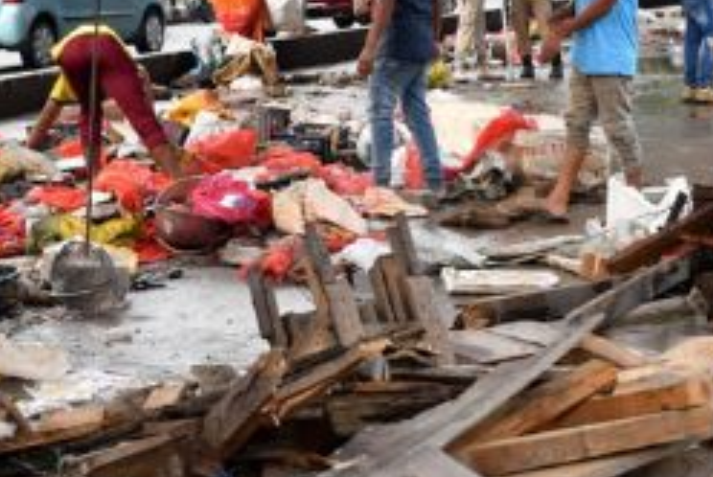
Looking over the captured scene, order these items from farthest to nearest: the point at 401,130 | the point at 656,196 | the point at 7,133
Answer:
1. the point at 7,133
2. the point at 401,130
3. the point at 656,196

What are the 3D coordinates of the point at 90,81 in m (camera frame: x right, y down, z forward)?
(-1.51, -0.89, 9.49)

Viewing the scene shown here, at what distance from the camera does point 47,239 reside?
8.90 meters

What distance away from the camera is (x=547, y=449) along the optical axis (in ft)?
13.5

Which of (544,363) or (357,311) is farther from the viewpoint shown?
(357,311)

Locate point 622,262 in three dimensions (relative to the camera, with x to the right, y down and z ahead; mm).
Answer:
(1163, 107, 7252)

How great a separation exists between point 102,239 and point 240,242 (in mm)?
728

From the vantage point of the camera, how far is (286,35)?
21.5 m

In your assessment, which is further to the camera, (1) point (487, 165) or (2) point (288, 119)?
(2) point (288, 119)

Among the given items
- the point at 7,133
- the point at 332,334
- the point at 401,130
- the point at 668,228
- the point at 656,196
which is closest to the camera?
the point at 332,334

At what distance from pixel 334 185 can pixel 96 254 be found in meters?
2.32

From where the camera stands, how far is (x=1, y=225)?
908 centimetres

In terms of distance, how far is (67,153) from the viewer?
11.7 meters

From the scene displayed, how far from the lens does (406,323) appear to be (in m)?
5.29

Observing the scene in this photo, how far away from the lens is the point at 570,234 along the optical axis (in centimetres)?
905

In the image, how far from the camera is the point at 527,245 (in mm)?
8485

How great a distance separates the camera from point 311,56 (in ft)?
69.4

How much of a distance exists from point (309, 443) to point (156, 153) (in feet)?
18.2

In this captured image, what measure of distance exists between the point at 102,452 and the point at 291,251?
3.63m

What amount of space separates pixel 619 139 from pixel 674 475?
5.37m

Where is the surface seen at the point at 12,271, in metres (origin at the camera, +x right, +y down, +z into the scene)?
(-1.58, 0.15, 7.75)

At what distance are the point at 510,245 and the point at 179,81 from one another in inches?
392

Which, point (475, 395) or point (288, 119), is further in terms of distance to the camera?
point (288, 119)
